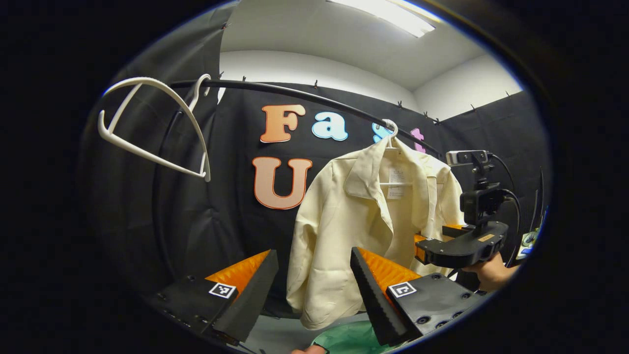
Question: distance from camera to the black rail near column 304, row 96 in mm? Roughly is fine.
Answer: 283 millimetres

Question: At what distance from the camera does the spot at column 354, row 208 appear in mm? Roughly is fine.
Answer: 351 millimetres

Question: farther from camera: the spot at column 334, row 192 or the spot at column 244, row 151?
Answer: the spot at column 244, row 151

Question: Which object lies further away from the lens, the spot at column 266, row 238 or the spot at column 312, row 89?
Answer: the spot at column 312, row 89

